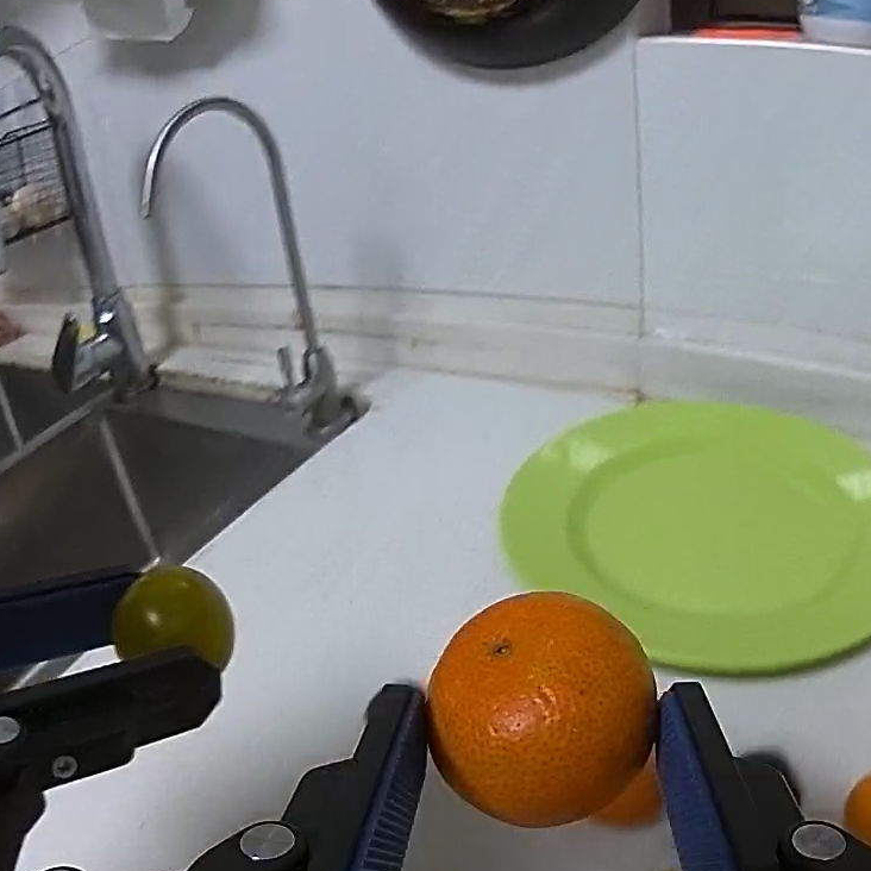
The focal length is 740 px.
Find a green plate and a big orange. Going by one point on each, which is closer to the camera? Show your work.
Green plate: at (751, 543), depth ≈ 36.0 cm
Big orange: at (539, 688), depth ≈ 10.8 cm
Compare the depths: 10.8 < 36.0
Closer to the camera: big orange
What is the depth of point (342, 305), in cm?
58.3
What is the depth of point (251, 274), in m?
0.621
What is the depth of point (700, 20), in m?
0.405
